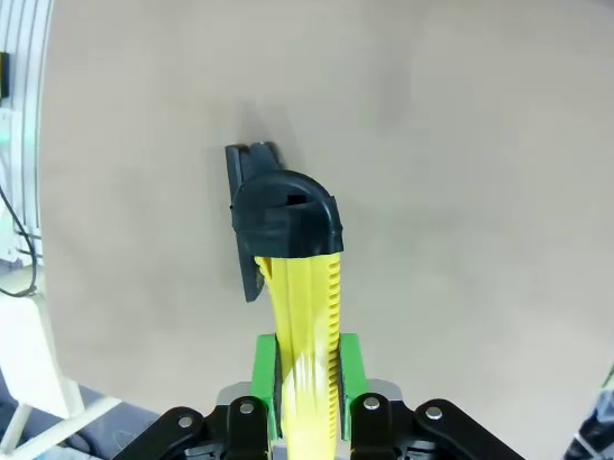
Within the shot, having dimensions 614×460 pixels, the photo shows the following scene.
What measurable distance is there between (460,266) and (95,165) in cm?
32.4

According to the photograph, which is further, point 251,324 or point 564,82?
point 251,324

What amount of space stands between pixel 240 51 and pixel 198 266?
0.181m

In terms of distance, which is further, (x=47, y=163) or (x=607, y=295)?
(x=47, y=163)

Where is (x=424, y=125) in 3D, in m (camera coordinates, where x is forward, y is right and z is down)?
(0.285, 0.087, -0.078)

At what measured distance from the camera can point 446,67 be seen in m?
0.272

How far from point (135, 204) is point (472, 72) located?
29.5cm

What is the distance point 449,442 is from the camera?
86 mm

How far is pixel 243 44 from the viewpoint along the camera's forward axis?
28.9cm

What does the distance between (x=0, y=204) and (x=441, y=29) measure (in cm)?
61.8

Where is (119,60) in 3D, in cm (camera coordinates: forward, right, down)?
(30.4, -16.0, -14.7)

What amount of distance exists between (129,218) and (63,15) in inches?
8.33

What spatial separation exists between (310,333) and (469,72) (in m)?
0.238

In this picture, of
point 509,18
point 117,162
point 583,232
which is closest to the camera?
point 509,18

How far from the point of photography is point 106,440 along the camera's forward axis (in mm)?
1612

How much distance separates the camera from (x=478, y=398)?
333 mm

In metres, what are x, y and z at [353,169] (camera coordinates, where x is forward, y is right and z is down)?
(0.301, 0.034, -0.045)

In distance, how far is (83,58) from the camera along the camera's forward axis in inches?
12.10

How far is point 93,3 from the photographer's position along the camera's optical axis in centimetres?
29.3

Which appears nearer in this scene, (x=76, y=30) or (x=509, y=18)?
(x=509, y=18)

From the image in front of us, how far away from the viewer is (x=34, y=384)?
2.259 feet

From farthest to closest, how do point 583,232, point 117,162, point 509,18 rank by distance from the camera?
point 117,162, point 583,232, point 509,18

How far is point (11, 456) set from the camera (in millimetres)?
587
